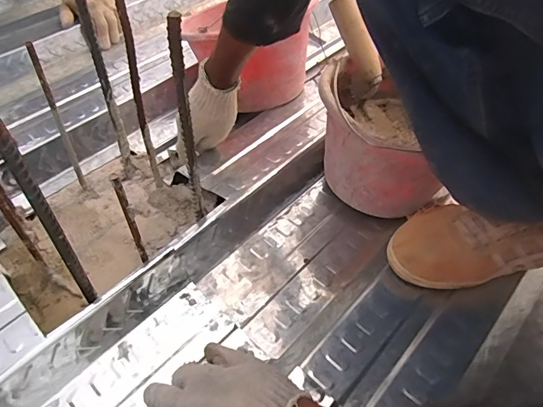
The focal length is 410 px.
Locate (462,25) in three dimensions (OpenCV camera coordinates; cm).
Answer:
(13.4, -12.7, 29.9)

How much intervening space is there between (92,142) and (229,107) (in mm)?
277

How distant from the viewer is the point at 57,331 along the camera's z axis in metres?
0.44

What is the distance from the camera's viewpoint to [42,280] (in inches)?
21.38

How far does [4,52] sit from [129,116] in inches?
13.80

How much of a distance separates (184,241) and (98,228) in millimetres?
151

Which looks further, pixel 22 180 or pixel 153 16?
pixel 153 16

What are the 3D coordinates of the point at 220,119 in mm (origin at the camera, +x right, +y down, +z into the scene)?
(-77, -123, 599)

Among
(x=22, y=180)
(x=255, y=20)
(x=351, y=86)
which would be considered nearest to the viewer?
(x=22, y=180)

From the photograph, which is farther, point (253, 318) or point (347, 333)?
point (253, 318)

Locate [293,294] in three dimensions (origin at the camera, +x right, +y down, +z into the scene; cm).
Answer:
(2.7, 11.8, 54.2)

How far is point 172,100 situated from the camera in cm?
77.4

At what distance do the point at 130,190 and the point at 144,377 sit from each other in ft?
0.98

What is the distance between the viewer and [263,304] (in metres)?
0.53

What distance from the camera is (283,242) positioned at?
1.939 feet

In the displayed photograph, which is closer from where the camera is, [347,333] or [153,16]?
[347,333]

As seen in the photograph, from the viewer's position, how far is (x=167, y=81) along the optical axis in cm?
76.0

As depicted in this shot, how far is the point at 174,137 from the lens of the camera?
0.72 m

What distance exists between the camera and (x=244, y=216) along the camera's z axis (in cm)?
58.8

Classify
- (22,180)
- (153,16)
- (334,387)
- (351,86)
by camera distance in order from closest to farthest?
(22,180), (334,387), (351,86), (153,16)

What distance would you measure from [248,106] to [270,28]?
22.6 cm

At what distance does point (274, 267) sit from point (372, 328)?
0.510 ft

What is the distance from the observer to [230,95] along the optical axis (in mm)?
569
